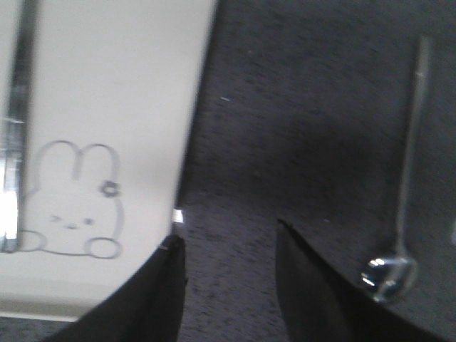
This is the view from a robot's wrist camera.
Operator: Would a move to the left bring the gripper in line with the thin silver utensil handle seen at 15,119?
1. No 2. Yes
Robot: 2.
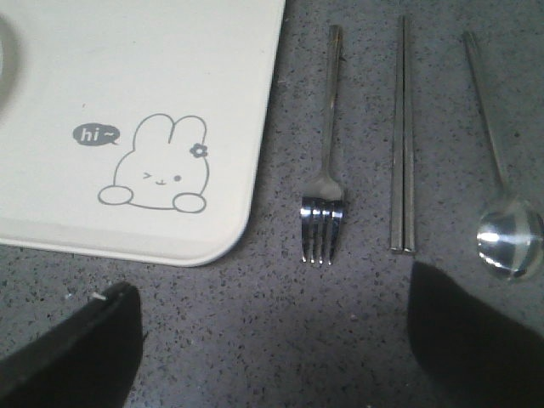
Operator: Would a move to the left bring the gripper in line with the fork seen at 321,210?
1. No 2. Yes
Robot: 1.
